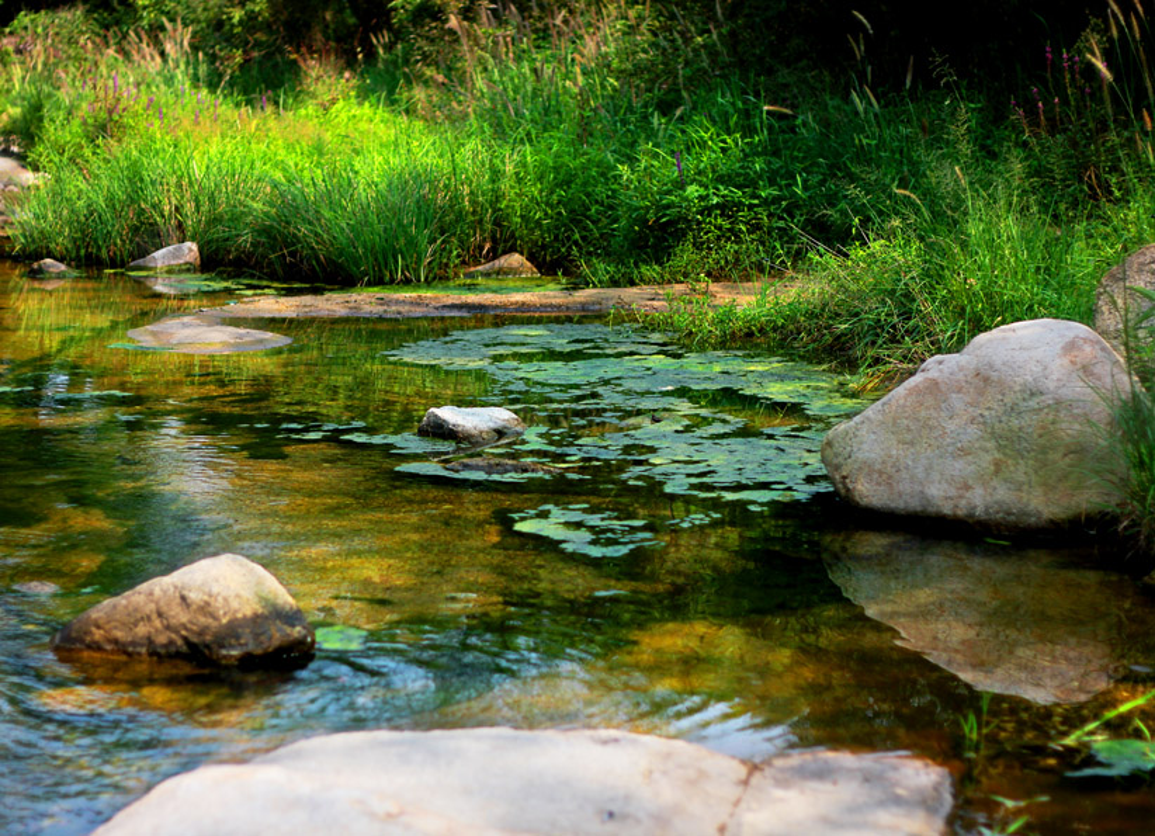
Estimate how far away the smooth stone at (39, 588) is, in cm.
325.6
